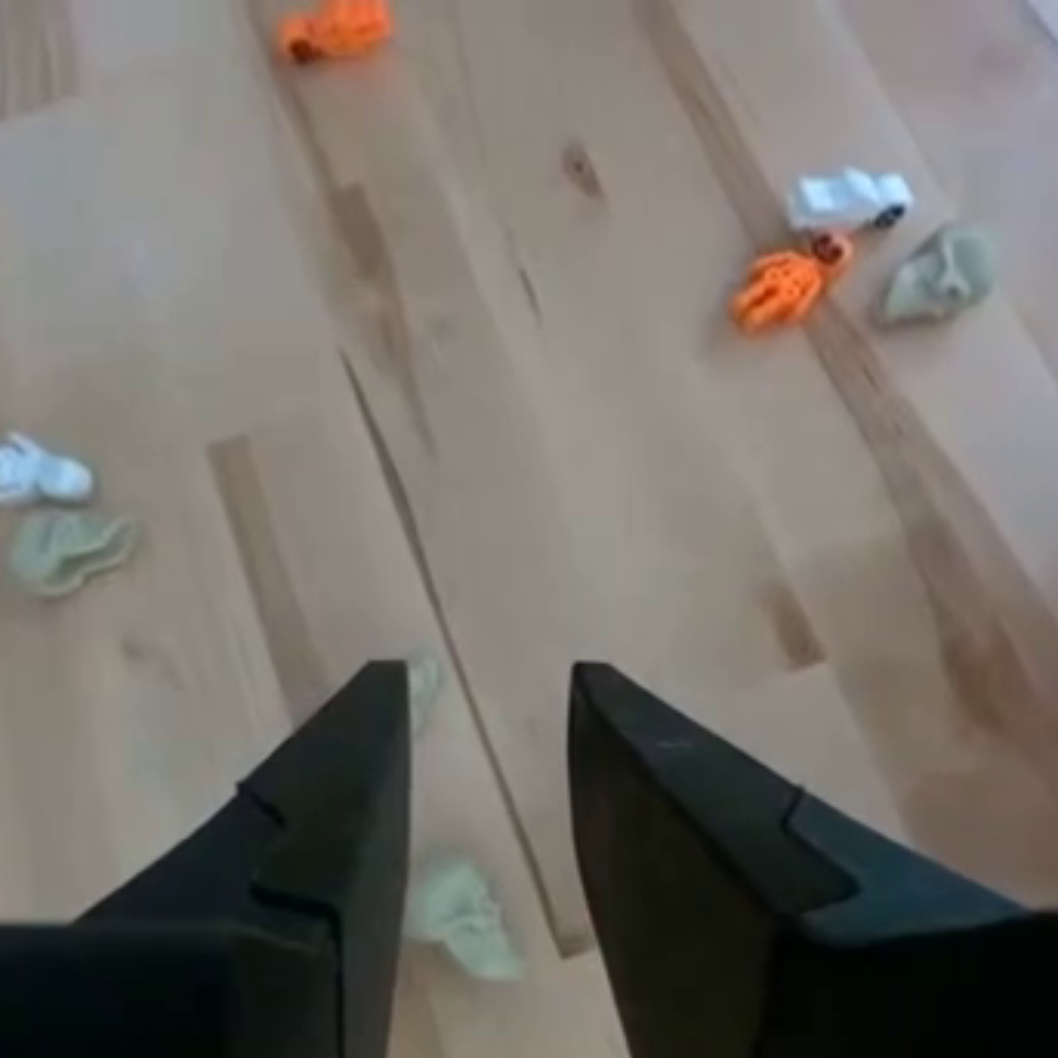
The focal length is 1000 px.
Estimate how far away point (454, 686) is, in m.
0.253
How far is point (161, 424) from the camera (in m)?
0.279
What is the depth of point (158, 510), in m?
0.272
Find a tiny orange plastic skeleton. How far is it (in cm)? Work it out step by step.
Location: (794, 276)
Opposite edges: (732, 312), (853, 251)
Size in the image = √((853 − 732)² + (312 − 251)²) = 136 px
True size ≈ 3.6 cm
Distance = focal length × true size / size in the image = 1000 × 3.6 / 136 = 26.5 cm
